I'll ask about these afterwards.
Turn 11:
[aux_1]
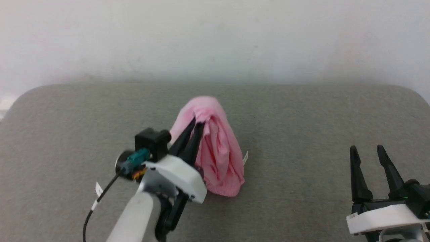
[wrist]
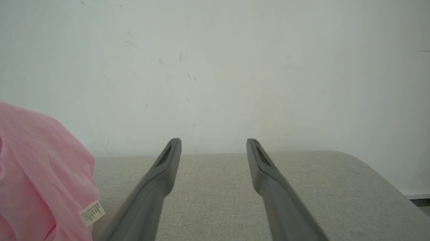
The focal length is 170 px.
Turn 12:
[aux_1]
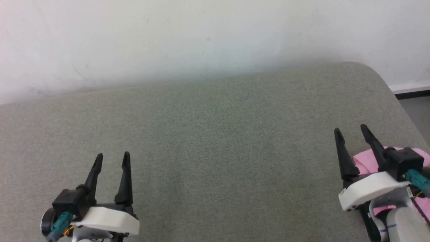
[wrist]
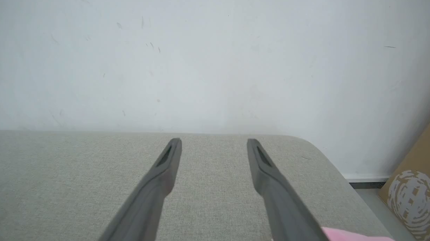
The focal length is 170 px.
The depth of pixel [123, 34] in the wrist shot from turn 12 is 488mm.
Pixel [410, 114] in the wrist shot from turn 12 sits 550mm from the camera.
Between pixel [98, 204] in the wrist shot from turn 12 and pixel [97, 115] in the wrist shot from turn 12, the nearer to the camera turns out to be pixel [98, 204] in the wrist shot from turn 12.
